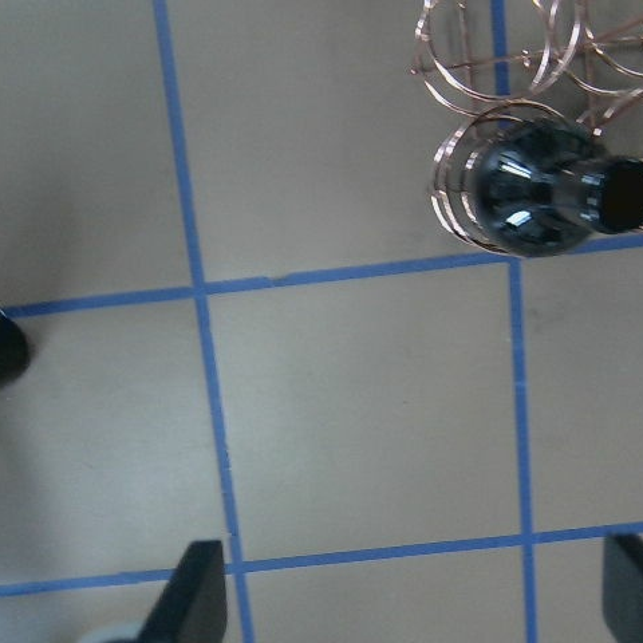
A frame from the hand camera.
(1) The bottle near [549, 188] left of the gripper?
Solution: no
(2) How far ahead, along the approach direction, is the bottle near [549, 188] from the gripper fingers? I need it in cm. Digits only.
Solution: 12.4
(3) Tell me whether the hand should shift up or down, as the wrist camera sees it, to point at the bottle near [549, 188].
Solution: up
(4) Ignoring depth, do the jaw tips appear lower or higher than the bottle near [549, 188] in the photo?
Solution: lower
